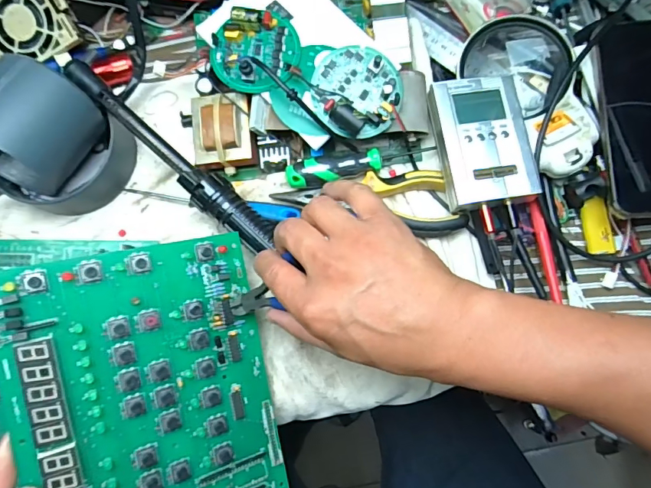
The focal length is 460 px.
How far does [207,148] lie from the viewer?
1.244 feet

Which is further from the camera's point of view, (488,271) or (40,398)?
(488,271)

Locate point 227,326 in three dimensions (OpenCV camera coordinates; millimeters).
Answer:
(-72, 62, 344)

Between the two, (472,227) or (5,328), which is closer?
(5,328)

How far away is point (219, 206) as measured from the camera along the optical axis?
36.1cm

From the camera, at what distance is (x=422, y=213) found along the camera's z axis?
0.380 meters

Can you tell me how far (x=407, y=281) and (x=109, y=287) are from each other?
0.648 feet

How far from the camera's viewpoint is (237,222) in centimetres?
36.1

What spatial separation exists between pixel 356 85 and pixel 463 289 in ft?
0.628

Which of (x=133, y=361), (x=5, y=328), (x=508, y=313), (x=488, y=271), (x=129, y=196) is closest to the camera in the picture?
(x=508, y=313)

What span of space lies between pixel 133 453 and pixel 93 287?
0.378 ft

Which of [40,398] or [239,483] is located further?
[239,483]

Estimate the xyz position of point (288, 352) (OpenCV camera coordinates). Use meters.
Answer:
(-0.028, 0.086, 0.364)

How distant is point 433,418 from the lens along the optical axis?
481 millimetres

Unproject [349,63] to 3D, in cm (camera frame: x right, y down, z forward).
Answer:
(2.0, -14.2, 36.0)

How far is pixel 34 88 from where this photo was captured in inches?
13.41

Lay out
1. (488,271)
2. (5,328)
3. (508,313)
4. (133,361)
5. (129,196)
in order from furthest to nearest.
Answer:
(129,196) → (488,271) → (133,361) → (5,328) → (508,313)

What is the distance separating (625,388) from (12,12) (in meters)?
0.508

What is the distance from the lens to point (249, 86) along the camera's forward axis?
1.207ft

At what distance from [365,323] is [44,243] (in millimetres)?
284

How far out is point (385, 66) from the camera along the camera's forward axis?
14.23 inches

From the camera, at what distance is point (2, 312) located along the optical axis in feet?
0.938

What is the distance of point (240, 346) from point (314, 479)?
0.836 metres
